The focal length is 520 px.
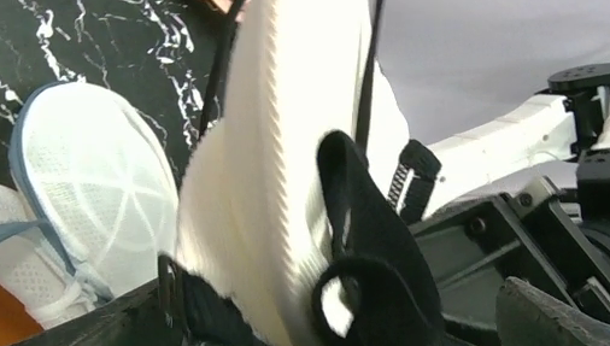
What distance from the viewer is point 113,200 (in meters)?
0.357

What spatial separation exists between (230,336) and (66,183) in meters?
0.259

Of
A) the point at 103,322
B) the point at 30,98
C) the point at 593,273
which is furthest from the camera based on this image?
the point at 30,98

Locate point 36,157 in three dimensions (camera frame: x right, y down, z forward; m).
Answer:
(-0.157, -0.008, 0.321)

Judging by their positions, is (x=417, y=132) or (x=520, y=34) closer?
(x=520, y=34)

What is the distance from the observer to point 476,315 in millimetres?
180

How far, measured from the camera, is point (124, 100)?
1.380ft

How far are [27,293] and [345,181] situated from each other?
22.8 centimetres

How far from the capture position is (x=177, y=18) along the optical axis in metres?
0.488

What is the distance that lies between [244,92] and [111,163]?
0.285 meters

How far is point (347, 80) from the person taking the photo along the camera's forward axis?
5.15 inches

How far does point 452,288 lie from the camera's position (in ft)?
0.602

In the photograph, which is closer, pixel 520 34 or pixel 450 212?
pixel 450 212

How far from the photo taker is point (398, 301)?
0.109 m

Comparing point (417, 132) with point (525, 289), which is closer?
point (525, 289)

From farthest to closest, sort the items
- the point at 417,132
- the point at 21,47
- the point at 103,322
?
1. the point at 417,132
2. the point at 21,47
3. the point at 103,322

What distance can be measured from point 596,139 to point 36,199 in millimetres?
487

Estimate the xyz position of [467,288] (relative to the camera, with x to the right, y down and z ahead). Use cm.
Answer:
(6.0, 4.3, 18.6)

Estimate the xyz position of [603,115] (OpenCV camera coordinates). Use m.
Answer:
(0.293, -0.057, 0.492)

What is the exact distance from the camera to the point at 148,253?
377mm

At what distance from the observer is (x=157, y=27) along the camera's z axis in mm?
469

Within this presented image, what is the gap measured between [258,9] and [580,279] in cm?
16.9
